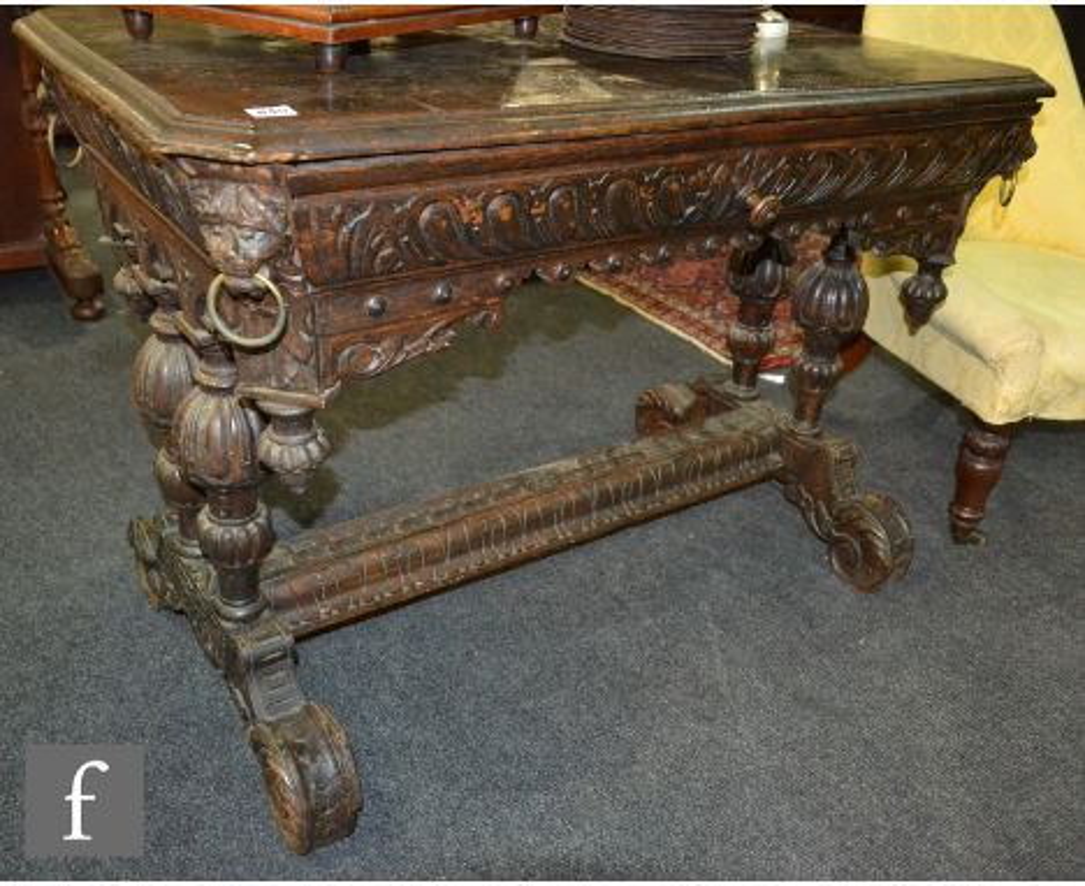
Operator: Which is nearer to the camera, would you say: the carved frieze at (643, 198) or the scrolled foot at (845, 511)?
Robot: the carved frieze
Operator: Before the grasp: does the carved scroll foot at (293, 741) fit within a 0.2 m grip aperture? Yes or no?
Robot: yes
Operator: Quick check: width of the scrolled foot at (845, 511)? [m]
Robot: 0.12 m
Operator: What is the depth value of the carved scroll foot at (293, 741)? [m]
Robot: 2.07 m
